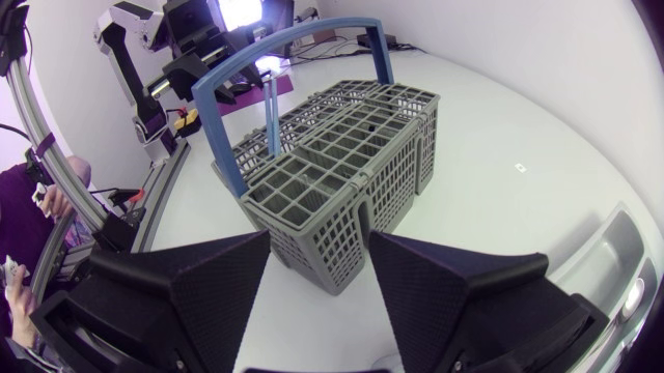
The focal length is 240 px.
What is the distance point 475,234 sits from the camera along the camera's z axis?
21.9cm

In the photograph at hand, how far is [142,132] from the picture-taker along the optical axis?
427 mm

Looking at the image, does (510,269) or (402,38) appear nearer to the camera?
(510,269)

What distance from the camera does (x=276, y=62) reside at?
1189mm

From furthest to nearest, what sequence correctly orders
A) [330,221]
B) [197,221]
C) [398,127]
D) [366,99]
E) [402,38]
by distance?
[402,38]
[197,221]
[366,99]
[398,127]
[330,221]

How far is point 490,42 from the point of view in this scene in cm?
46.6

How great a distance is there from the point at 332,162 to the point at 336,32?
7.412 feet

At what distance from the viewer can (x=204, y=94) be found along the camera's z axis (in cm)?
12.9

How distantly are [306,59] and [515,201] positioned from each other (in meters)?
1.072

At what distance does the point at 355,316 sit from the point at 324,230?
0.107 meters

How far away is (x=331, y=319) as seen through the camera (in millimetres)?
194

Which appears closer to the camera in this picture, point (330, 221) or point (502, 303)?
point (502, 303)

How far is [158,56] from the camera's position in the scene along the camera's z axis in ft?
6.017

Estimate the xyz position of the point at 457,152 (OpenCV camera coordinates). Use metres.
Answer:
(0.211, -0.034, 0.327)

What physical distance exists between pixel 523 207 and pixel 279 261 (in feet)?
1.029

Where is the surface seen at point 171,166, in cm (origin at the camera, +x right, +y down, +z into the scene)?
(-34.6, -1.9, 46.3)

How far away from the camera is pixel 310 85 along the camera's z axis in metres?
0.719

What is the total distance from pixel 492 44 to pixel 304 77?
65.4 centimetres

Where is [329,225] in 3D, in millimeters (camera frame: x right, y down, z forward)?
(5, 34, 157)

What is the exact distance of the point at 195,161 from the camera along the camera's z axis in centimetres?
51.5

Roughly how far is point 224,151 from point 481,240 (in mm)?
266

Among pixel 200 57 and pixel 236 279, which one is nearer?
pixel 236 279

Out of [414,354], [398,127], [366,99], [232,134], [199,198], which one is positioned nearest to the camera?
[414,354]
